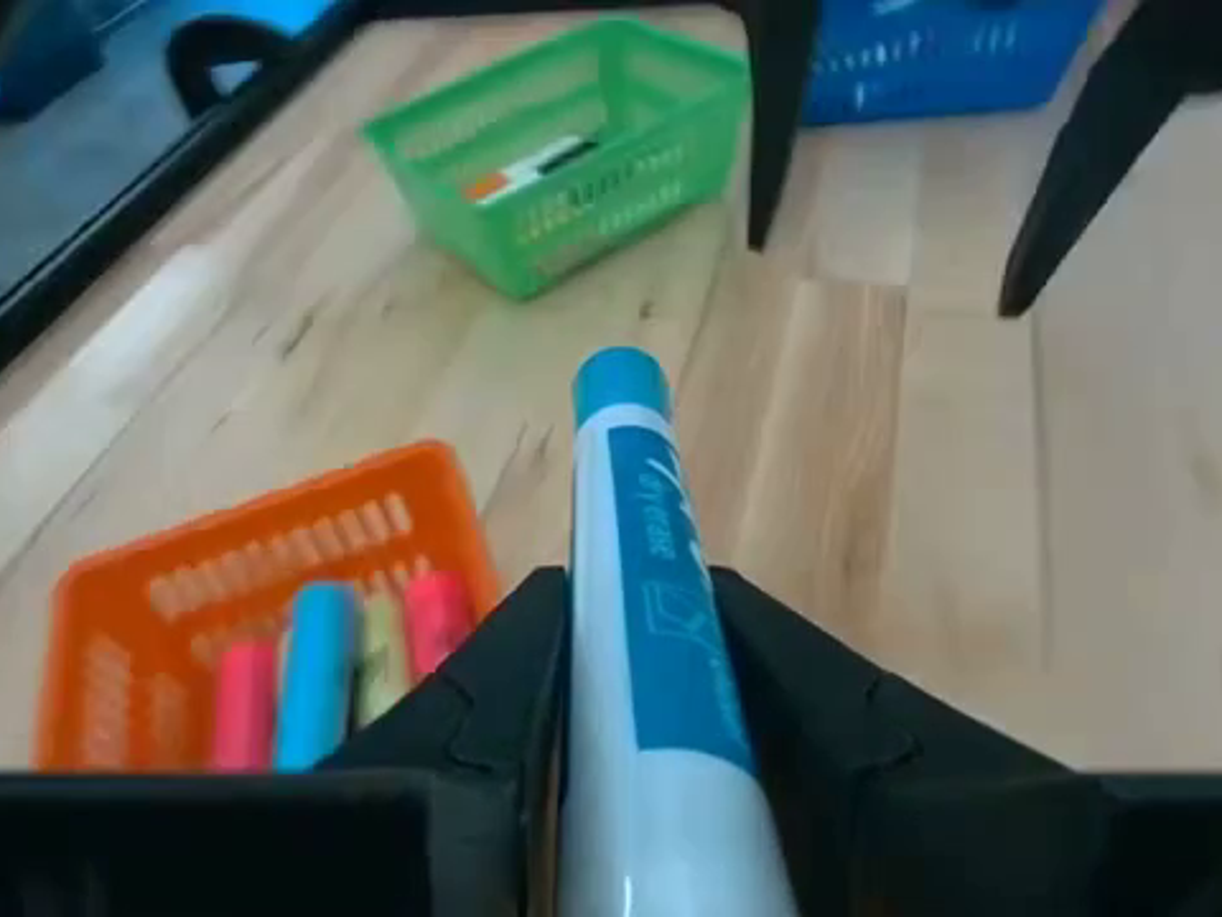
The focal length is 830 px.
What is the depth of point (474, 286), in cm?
37.7
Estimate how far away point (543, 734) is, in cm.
7.4
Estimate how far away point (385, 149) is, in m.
0.36
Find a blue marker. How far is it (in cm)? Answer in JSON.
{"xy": [311, 722], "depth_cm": 20.5}
